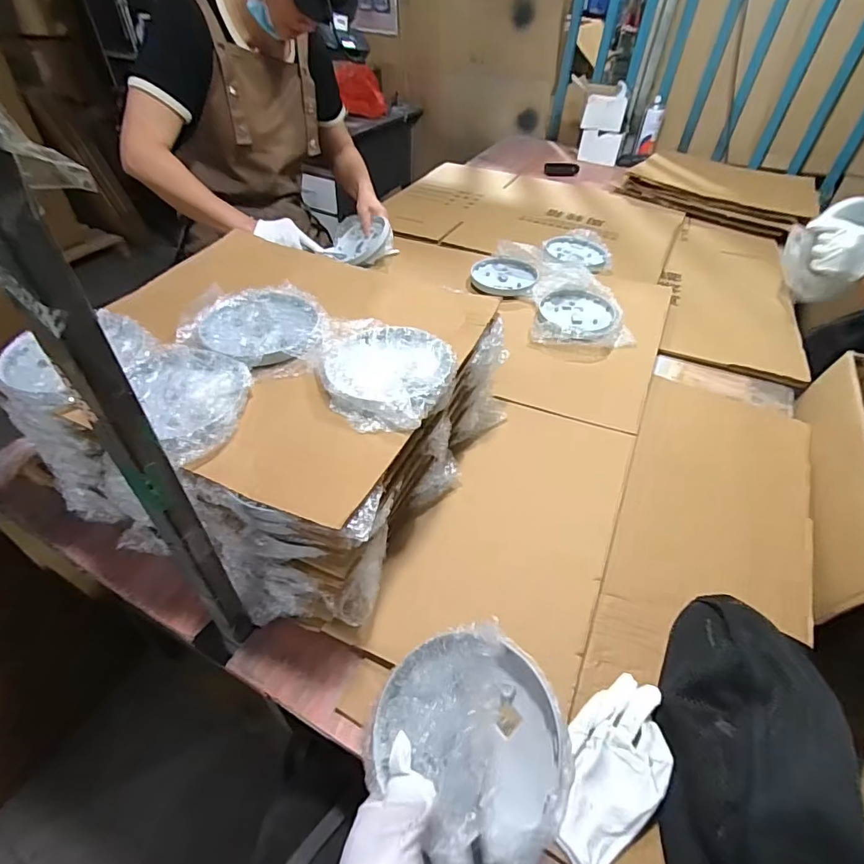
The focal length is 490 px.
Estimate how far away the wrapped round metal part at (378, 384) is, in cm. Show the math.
Edges: (316, 369), (456, 369)
True span ≈ 15.5 cm
Apparent span = 456 - 316 = 140 px
Distance from the camera = focal length × true span / apparent span = 490 × 15.5 / 140 = 54.2 cm
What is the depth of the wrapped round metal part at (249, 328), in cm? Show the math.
Edges: (176, 336), (324, 320)
True span ≈ 17.8 cm
Apparent span = √((324 - 176)² + (336 - 320)²) = 149 px
Distance from the camera = focal length × true span / apparent span = 490 × 17.8 / 149 = 58.5 cm
